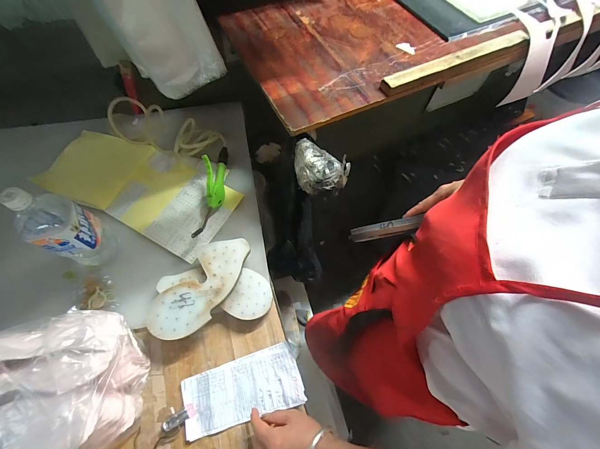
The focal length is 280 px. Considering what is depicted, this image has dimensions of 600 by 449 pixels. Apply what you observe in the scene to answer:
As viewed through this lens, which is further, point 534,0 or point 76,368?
point 534,0

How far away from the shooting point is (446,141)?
5.236 feet

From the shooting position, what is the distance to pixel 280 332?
1.773 ft

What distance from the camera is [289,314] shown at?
90.7 cm

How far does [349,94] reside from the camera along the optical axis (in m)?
0.55

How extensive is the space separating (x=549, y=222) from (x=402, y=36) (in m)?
0.60

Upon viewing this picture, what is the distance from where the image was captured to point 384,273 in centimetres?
43.8

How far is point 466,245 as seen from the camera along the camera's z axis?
0.22 metres

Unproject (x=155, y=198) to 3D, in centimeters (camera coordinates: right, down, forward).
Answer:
(-32.7, -5.8, 62.6)

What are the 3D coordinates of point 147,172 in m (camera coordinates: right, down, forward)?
(-0.361, -0.124, 0.659)

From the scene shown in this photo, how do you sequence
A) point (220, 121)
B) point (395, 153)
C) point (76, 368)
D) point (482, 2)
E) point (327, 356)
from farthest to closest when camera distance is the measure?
1. point (395, 153)
2. point (482, 2)
3. point (220, 121)
4. point (327, 356)
5. point (76, 368)

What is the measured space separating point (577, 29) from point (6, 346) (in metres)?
1.29

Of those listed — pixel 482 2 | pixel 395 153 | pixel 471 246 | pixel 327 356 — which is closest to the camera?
pixel 471 246

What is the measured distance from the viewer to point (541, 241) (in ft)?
0.64

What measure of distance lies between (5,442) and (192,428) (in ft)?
0.77

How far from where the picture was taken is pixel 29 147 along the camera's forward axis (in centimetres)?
69.0

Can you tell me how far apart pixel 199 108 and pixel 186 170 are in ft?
0.66

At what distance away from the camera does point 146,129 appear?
0.71m

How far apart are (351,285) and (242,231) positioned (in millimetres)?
1022

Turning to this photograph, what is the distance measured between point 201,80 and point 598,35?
3.164 feet

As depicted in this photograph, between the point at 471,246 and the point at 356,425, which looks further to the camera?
the point at 356,425

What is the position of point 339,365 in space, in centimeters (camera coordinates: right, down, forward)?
(8.3, 29.7, 58.3)
